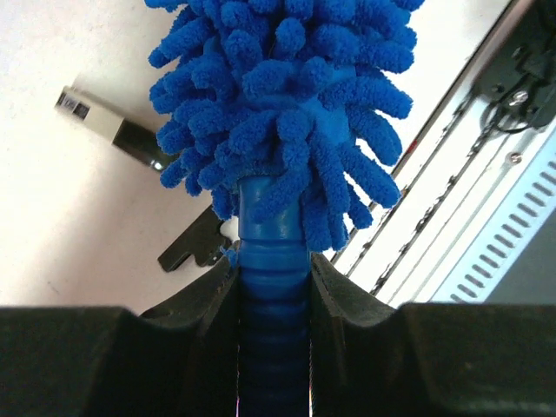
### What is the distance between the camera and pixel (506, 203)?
I'd say 30.0 cm.

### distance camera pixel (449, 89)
30.5 cm.

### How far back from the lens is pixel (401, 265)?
The depth is 31.4 cm.

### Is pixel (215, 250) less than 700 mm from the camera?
yes

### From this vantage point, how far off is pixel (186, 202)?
Looks like 33.4 cm.

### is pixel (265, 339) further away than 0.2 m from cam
no

